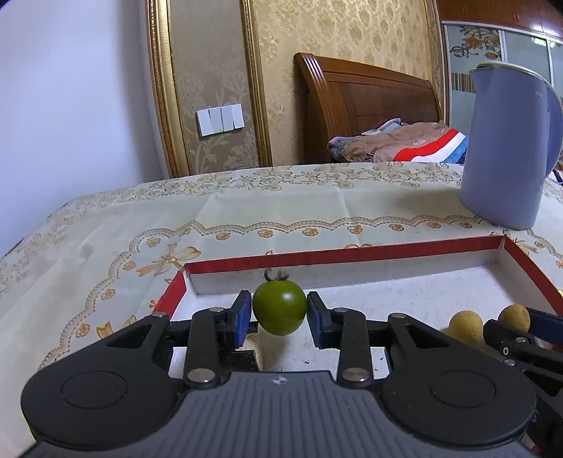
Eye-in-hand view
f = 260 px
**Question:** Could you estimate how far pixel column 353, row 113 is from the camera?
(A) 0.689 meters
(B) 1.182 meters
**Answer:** (B)

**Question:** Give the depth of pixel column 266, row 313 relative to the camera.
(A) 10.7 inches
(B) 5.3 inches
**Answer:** (B)

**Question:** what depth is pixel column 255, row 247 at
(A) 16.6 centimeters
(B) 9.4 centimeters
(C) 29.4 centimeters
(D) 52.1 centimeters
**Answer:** (C)

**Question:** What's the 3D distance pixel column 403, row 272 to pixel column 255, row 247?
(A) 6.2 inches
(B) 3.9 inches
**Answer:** (A)

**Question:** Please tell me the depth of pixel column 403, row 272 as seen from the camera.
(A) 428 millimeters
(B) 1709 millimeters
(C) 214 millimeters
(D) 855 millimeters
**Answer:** (C)

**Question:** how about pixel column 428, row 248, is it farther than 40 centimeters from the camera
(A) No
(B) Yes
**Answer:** (A)

